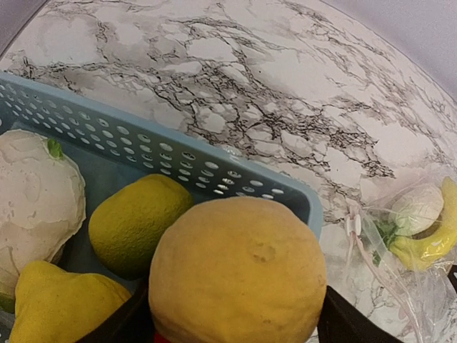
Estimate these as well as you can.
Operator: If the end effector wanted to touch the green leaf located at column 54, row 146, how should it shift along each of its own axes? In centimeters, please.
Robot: It's 12.0 centimeters to the left, 5.2 centimeters up and 6.2 centimeters forward.
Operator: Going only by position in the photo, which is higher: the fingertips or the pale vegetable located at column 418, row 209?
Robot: The pale vegetable located at column 418, row 209 is higher in the photo.
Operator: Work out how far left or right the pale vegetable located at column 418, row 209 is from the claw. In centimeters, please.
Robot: Should be 21.7 centimeters to the right.
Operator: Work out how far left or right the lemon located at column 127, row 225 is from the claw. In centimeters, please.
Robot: Should be 6.0 centimeters to the left.
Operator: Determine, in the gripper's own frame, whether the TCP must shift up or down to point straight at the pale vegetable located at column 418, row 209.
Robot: Move the gripper down.
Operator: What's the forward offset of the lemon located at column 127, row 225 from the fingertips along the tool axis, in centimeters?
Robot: Approx. 3.8 centimeters.
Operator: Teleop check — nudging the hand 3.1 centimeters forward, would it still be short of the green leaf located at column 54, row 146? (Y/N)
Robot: Y
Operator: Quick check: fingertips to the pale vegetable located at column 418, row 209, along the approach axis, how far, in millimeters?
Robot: Approximately 128 millimeters.
